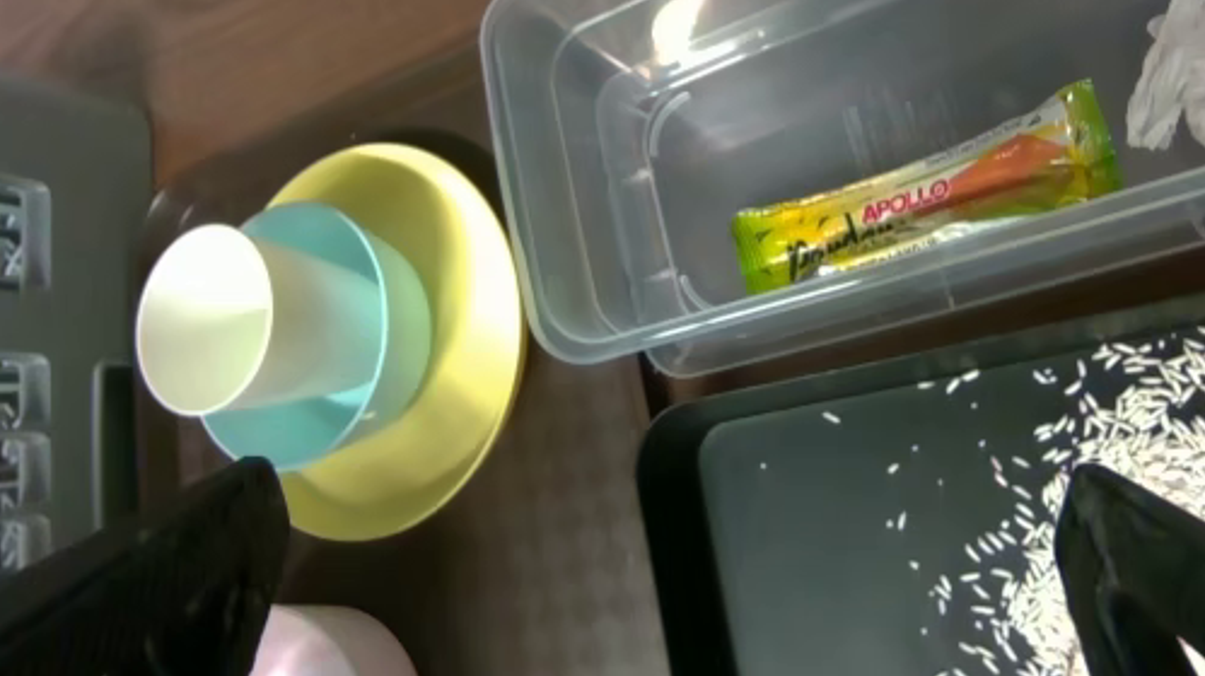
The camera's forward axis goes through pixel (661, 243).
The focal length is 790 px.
quick one: x, y, z of the white cup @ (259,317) from the camera in meters? axes x right, y up, z backward.
(-0.164, -0.030, -0.318)

